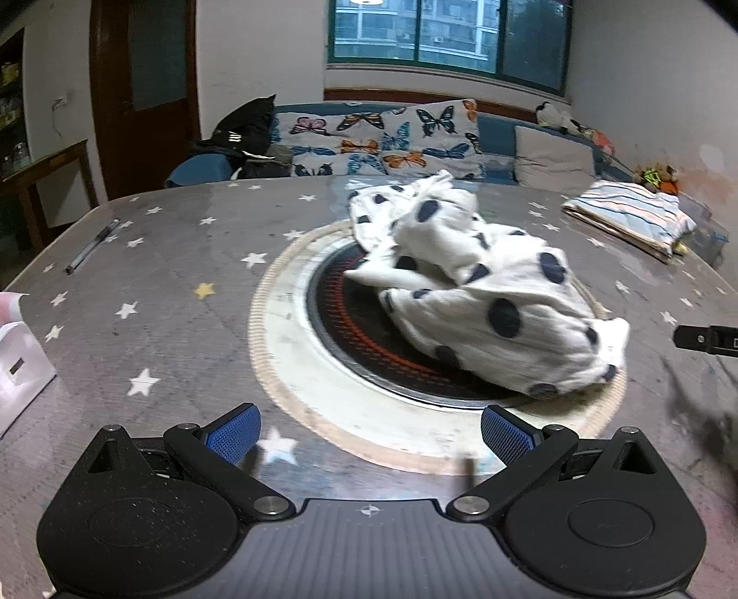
Q1. At what distance from the camera does the surface at (400,201) appear, in cm?
A1. 37.9

Q2. How much farther than the surface at (459,231) is the surface at (598,168) from the camera, in cm?
A2. 155.6

Q3. Need depth of the surface at (391,66) from the camera. In cm, please.
A3. 204.9

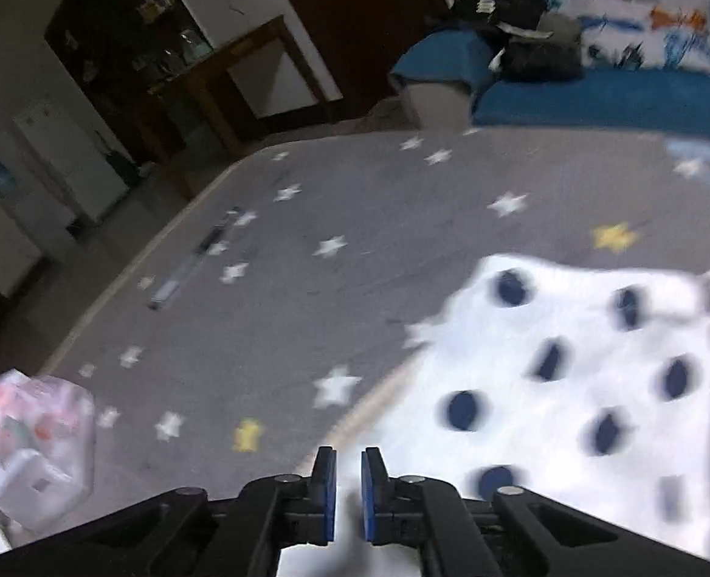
Q4. At what distance from the camera does the surface at (222,103) appear, in cm?
A4. 291.7

Q5. How much farther than the surface at (237,208) is the surface at (63,209) from the camera, in cm?
A5. 343.0

Q6. Need depth of the surface at (289,166) from the camera. In cm, please.
A6. 54.5

